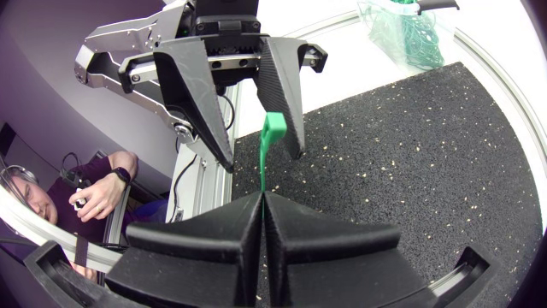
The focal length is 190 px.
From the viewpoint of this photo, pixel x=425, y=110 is 25.4cm away.
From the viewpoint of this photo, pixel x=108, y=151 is 108.3cm away.
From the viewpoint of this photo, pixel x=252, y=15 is 12.5cm away.
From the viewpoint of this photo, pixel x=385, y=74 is 35.2cm away.
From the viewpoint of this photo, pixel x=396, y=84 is 31.2cm away.
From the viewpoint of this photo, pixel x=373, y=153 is 27.2cm away.
